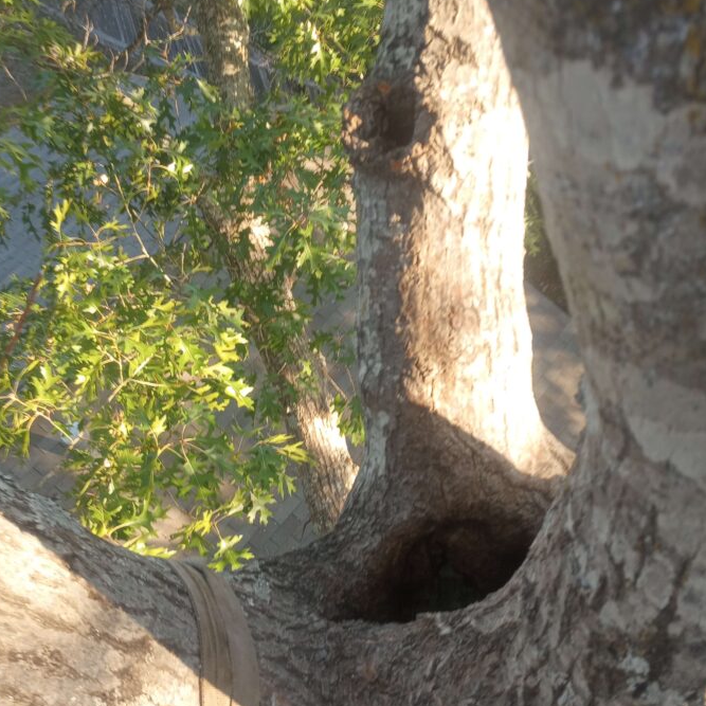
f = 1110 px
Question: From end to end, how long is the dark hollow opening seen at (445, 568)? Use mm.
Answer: About 186 millimeters, I think.

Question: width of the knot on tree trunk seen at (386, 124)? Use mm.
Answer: I'd put it at 75 millimeters.

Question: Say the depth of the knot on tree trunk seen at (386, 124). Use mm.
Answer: Around 970 millimeters.

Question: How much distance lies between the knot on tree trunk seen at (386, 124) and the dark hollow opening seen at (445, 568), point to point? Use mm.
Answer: Around 413 millimeters, point to point.

